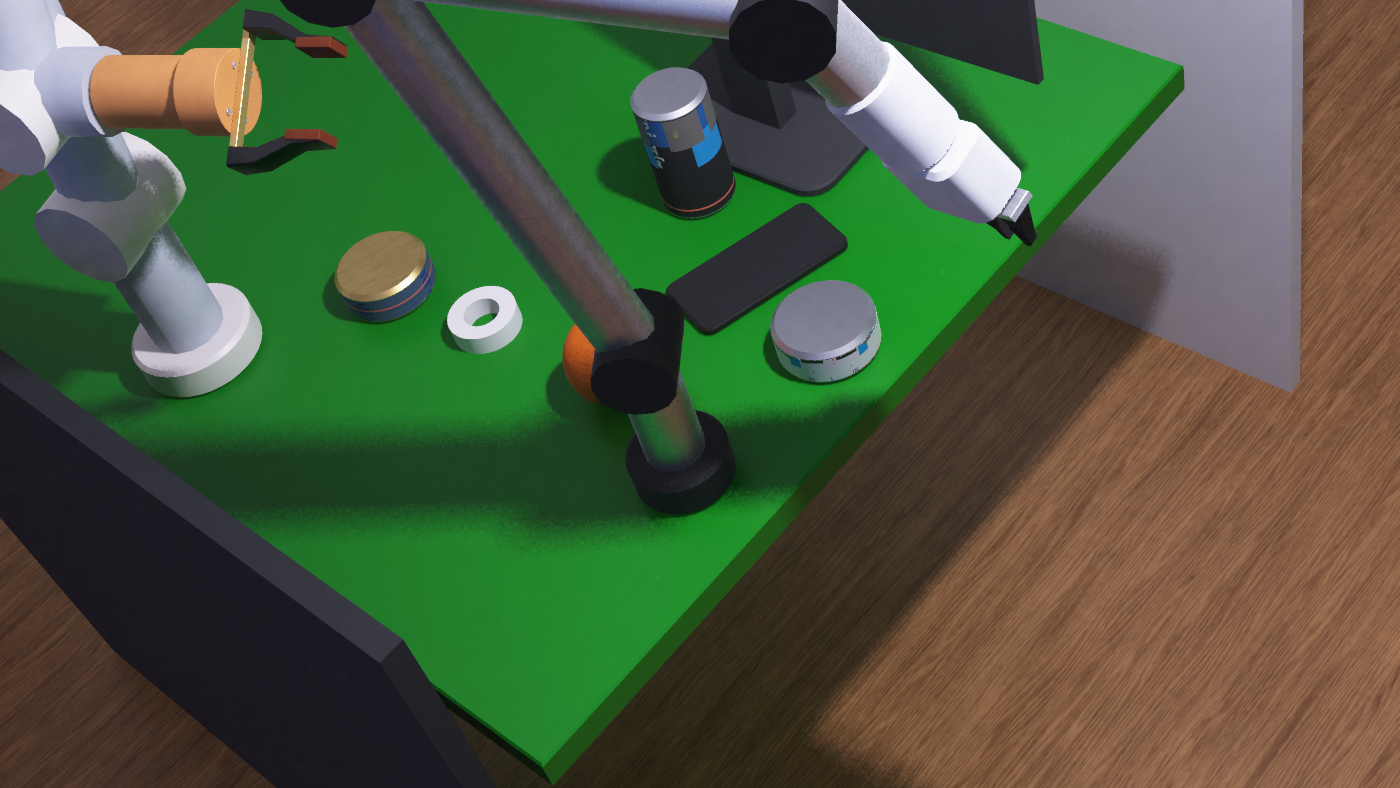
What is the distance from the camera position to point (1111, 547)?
6.730 ft

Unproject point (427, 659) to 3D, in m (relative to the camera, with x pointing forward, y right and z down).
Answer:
(1.401, -0.203, 0.198)

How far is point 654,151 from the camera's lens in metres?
1.589

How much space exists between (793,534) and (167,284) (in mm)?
844

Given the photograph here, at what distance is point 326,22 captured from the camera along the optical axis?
1.097 metres

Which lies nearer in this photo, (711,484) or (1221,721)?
(711,484)

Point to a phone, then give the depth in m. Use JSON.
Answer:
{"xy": [756, 268], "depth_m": 1.574}

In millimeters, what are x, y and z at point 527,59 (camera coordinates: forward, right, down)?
(1847, -169, -328)

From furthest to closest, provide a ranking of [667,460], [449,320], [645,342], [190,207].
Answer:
[190,207], [449,320], [667,460], [645,342]

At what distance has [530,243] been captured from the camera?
1240 millimetres

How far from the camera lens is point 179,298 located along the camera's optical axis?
1592mm

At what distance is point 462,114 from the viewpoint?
1163 mm

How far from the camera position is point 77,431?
4.328 ft

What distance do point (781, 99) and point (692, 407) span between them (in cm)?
38.7

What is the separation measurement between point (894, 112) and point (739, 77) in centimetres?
56.1

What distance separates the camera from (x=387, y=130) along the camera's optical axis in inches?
71.86

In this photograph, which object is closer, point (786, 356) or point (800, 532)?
point (786, 356)

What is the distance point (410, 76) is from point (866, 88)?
0.902 feet
